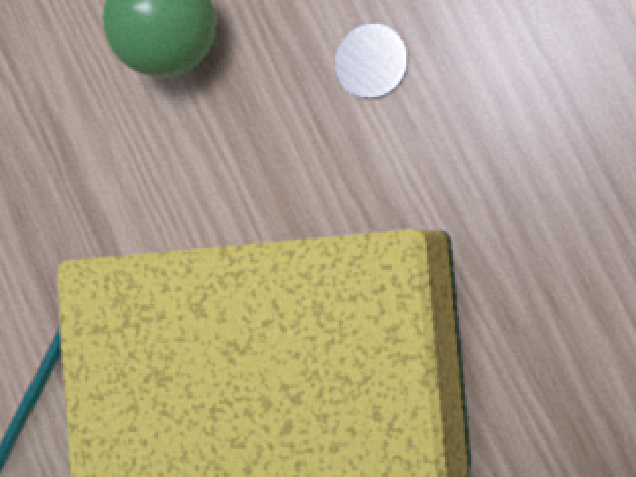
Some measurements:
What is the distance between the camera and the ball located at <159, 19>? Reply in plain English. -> Seen from the camera, the ball located at <159, 19> lies at a depth of 23.4 cm.
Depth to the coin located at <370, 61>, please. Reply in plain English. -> Measured from the camera, the coin located at <370, 61> is 24.5 cm away.
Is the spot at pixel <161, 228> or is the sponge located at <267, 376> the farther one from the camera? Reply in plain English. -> Seen from the camera, of the spot at pixel <161, 228> and the sponge located at <267, 376> the further one is the spot at pixel <161, 228>.
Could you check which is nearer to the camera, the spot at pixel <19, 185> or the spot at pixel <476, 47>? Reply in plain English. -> In the depth comparison of the spot at pixel <19, 185> and the spot at pixel <476, 47>, the closer one is the spot at pixel <476, 47>.
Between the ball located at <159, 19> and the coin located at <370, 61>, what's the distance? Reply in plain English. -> The distance separating the ball located at <159, 19> and the coin located at <370, 61> is roughly 6.0 cm.
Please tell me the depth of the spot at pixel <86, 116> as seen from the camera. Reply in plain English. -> The z-distance from the camera to the spot at pixel <86, 116> is 27.7 cm.
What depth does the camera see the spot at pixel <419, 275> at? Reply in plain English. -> In this image, the depth of the spot at pixel <419, 275> is roughly 20.3 cm.
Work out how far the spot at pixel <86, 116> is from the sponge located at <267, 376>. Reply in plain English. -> The distance separating the spot at pixel <86, 116> and the sponge located at <267, 376> is roughly 11.4 cm.
